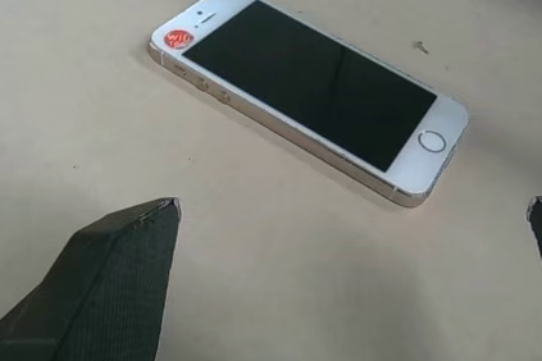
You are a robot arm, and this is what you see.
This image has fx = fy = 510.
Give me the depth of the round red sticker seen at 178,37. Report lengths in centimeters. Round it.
19 cm
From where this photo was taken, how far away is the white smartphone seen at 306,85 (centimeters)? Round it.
19 cm
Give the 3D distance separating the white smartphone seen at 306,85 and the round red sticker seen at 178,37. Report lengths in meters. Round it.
0.05 m
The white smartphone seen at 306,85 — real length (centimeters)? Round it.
12 cm
